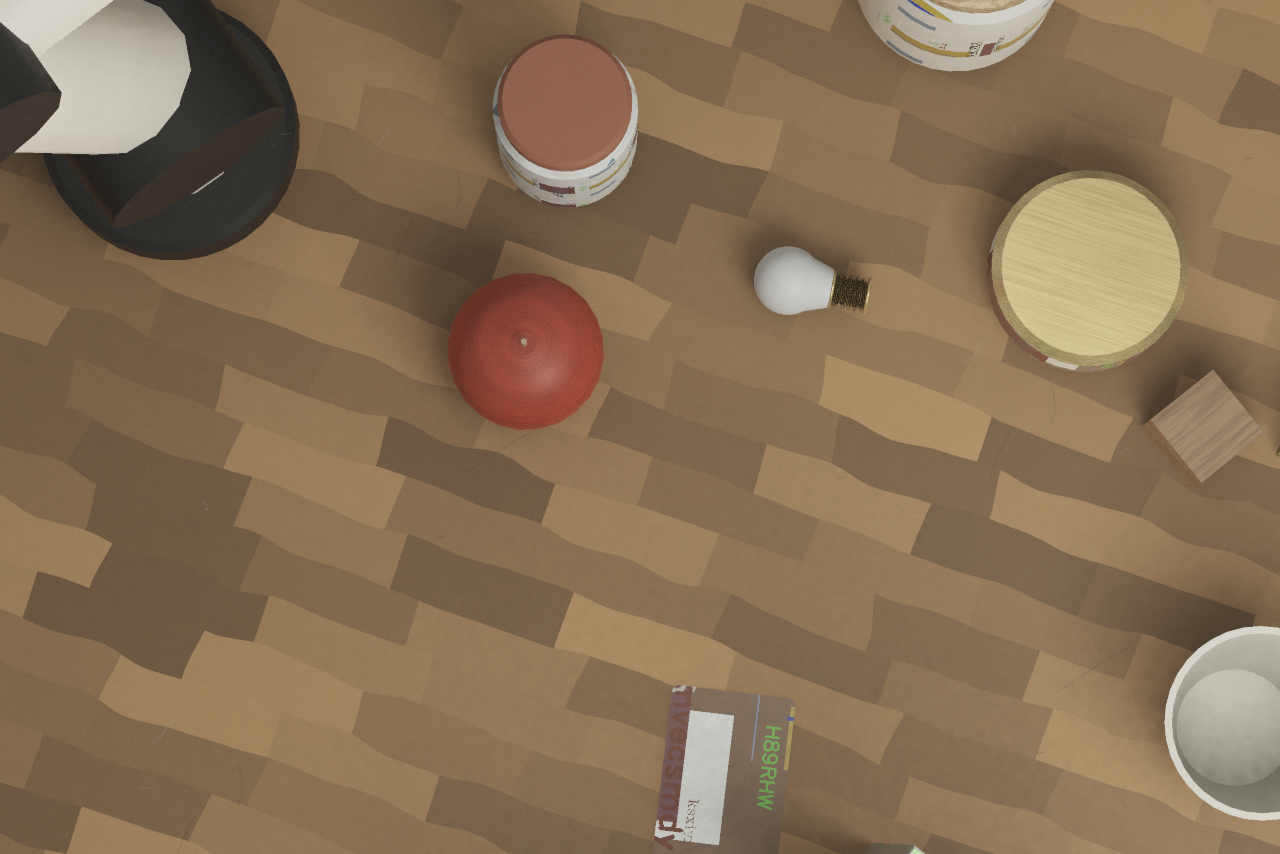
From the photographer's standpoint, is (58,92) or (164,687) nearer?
(58,92)

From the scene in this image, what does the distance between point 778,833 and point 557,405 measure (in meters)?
0.210

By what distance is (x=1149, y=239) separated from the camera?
1.956m

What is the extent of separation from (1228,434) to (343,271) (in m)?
0.391

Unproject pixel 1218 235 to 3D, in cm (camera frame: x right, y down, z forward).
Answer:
(25.3, -8.4, 199.1)

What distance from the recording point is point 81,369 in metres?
1.984

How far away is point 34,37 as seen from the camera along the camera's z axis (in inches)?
61.12

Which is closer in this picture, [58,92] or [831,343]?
[58,92]

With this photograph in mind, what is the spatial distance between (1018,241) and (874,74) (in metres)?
0.105

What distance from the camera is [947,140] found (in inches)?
78.52

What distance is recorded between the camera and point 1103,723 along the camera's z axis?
6.471 ft

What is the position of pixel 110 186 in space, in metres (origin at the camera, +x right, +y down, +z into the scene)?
(-0.210, -0.095, 1.803)

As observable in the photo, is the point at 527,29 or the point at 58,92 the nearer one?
the point at 58,92

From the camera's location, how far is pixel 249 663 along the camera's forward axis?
197.3 centimetres

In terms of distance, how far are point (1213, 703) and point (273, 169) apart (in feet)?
1.533

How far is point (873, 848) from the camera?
192.3 centimetres

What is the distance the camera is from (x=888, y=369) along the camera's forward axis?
1.985 m
